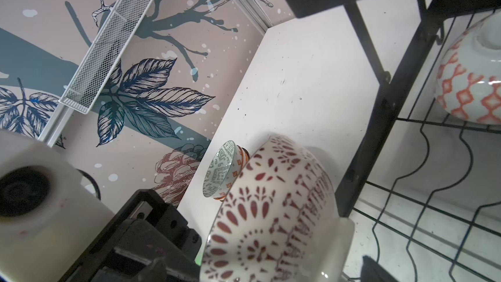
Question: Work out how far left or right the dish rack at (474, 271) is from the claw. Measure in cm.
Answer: right 18.6

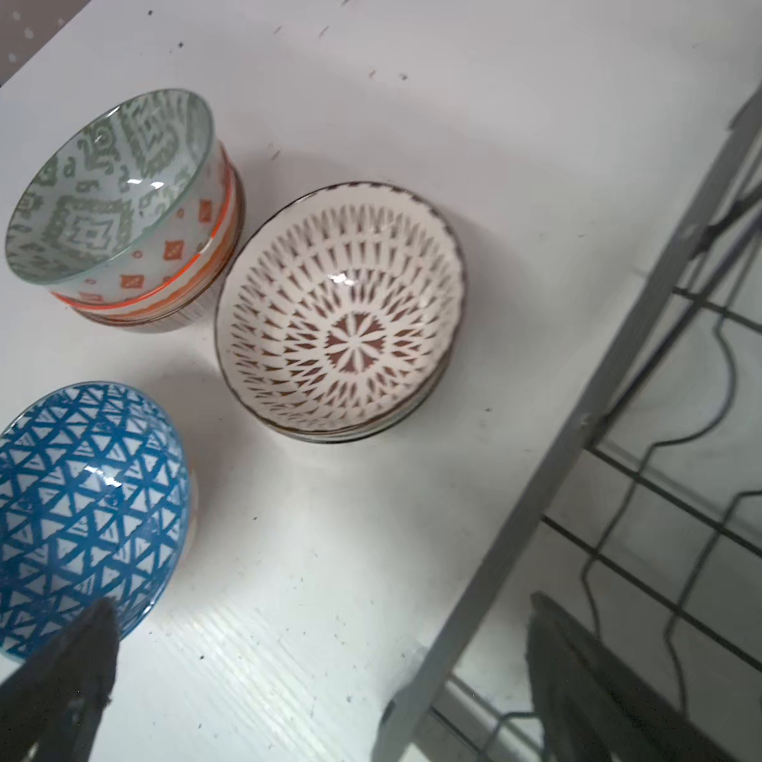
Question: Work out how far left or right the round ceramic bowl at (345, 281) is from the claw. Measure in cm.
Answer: right 1.0

